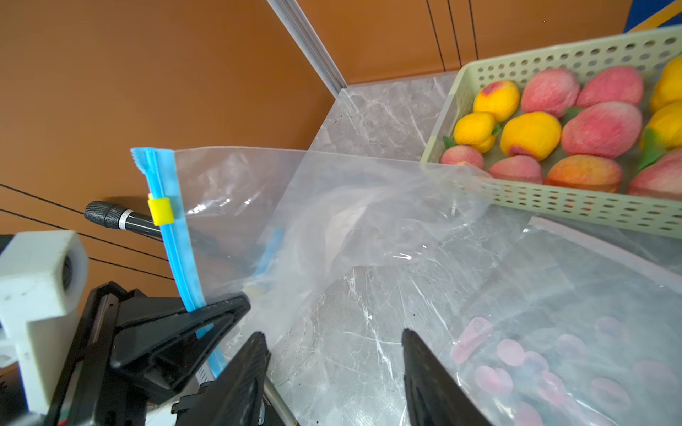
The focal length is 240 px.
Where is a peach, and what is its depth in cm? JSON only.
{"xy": [583, 172], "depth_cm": 27.1}
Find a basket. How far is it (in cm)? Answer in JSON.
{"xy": [503, 67], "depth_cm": 38.4}
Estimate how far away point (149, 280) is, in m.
0.558
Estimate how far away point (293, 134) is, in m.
0.732
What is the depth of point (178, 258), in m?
0.141
